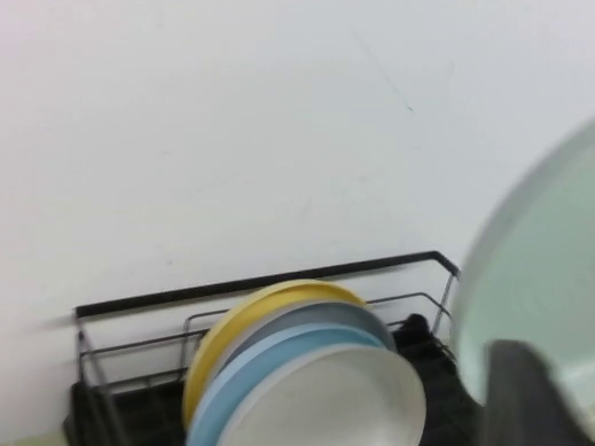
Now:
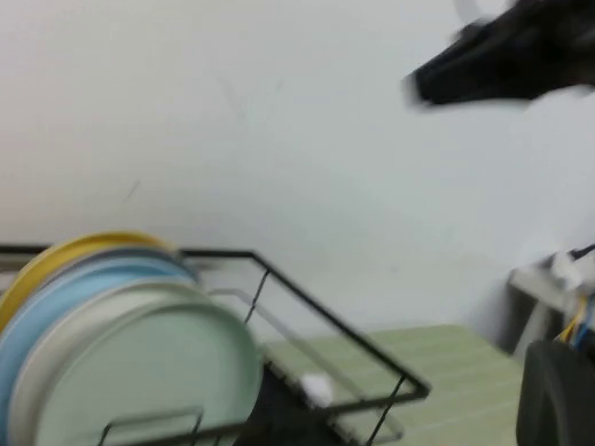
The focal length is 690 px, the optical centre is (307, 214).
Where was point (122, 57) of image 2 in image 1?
[277, 93]
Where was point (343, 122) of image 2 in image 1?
[528, 102]
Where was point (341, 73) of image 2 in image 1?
[521, 52]
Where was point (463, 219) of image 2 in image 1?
out of view
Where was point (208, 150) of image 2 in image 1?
[377, 164]
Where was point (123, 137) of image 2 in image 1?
[289, 169]
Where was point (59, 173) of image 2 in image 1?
[232, 215]
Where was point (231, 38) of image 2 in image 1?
[389, 46]
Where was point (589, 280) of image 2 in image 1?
out of view
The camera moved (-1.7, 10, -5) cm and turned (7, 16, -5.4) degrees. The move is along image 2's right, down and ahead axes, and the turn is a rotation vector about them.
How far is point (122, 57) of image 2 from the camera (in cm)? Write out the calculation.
Same point in image 1: (277, 93)
Lens distortion: small
With the camera's turn undone = (277, 93) rotated by (-7, -16, 5.4) degrees = (87, 163)
Disparity in y = 163 - 57 = 106 px
Pixels from centre = 163 - 214 = -51 px
Depth = (focal length × move down - pixels from centre × move ahead) / disparity = (690 × 10 - (-51) × (-5)) / 106 = (6900 - 255) / 106 = 6645 / 106 = 62.7 cm
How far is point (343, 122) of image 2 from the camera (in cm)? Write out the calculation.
Same point in image 1: (528, 102)
Lens distortion: small
With the camera's turn undone = (528, 102) rotated by (-7, -16, 5.4) degrees = (332, 202)
Disparity in y = 202 - 122 = 80 px
Pixels from centre = 202 - 214 = -12 px
Depth = (focal length × move down - pixels from centre × move ahead) / disparity = (690 × 10 - (-12) × (-5)) / 80 = (6900 - 60) / 80 = 6840 / 80 = 85.5 cm
